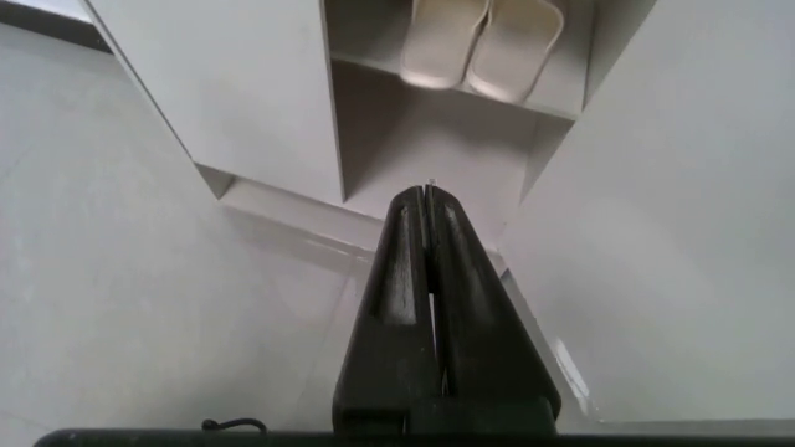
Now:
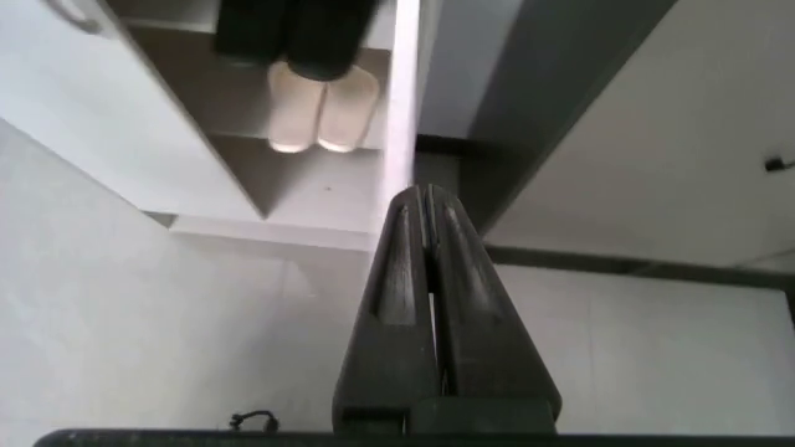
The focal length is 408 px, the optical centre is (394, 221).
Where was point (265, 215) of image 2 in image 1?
[346, 196]
